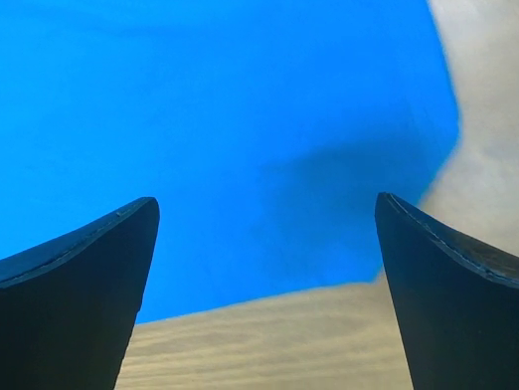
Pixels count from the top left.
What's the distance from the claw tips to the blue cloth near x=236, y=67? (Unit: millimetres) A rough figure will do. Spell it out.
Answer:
Eighty-seven millimetres
